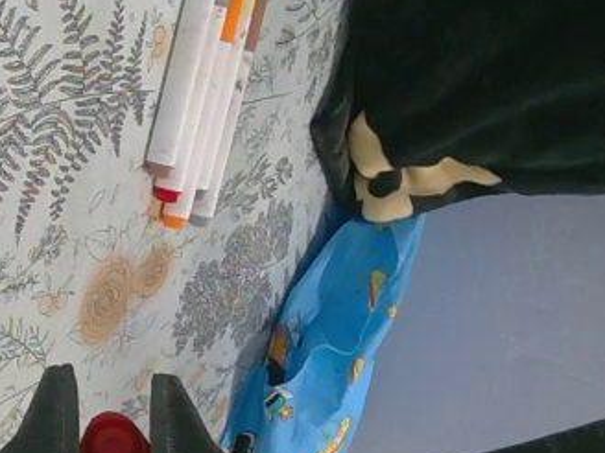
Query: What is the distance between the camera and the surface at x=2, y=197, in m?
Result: 0.278 m
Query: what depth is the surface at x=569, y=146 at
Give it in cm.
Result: 53.8 cm
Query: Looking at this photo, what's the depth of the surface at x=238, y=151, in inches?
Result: 18.0 in
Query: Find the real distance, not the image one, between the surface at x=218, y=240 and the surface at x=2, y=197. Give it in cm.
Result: 20.0 cm
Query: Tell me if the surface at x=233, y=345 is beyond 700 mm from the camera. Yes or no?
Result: No
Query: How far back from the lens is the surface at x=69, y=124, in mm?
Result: 302 mm
